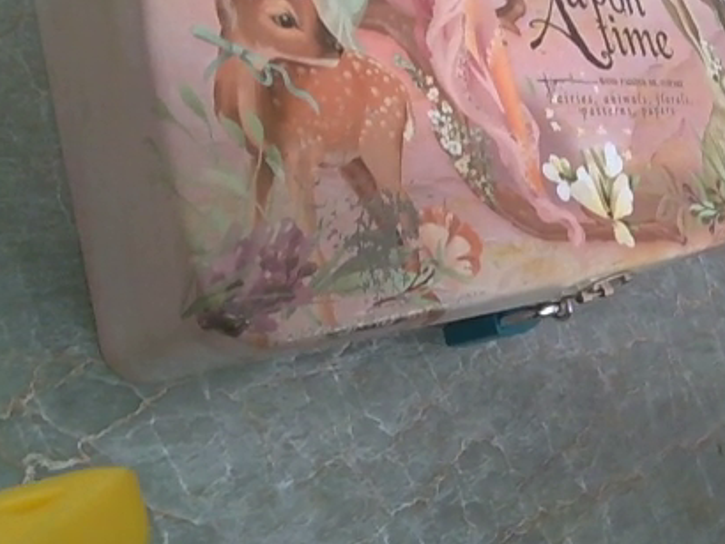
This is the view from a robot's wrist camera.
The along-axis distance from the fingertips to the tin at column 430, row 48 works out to 10.7 centimetres.
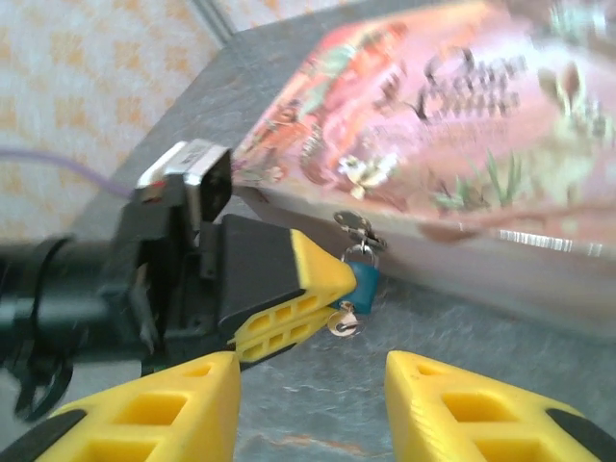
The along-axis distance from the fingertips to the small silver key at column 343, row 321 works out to 7.9 centimetres.
